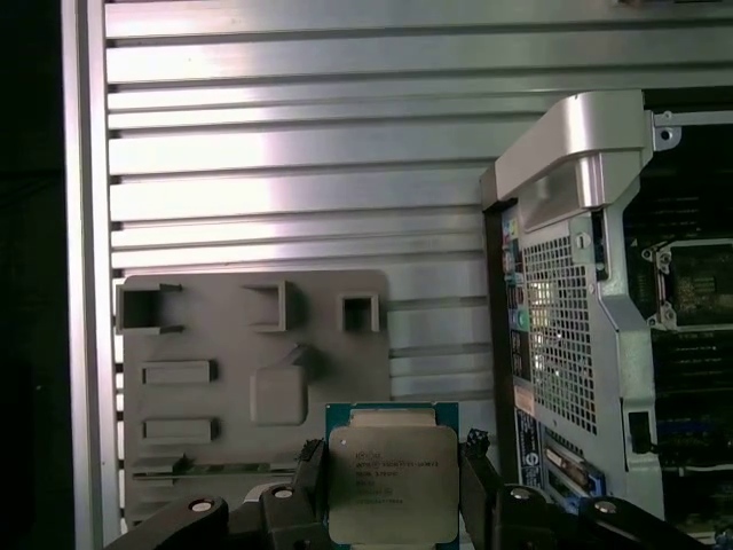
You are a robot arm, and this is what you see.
- estimated depth of the cpu @ (392, 477) (cm): 14.8
- range the grey fixture plate @ (219, 332) to the cpu @ (392, 477) (cm): 26.1
- measured distance pixel (60, 368) to the slatted table @ (286, 136) (cm): 115.3
- pixel (633, 401) distance from lens (cm): 21.6
- distant one of the slatted table @ (286, 136), pixel (23, 157): pixel (23, 157)
- Euclidean pixel (188, 107)–pixel (451, 317) (cm): 29.0
- depth to the grey fixture plate @ (219, 332) (cm): 37.4
- pixel (37, 65)–pixel (369, 384) distance (cm): 141.1
